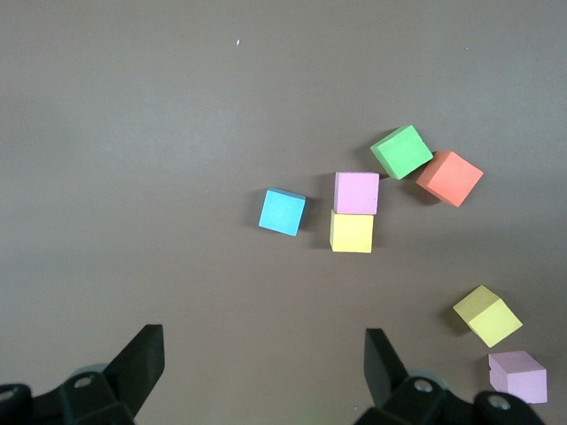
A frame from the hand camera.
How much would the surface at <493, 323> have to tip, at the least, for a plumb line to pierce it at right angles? Around 1°
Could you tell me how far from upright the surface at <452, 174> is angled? Around 89°
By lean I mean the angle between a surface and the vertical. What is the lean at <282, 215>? Around 89°
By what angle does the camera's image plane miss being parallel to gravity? Around 80°
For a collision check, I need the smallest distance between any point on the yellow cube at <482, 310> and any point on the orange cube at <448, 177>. Around 16.2 cm
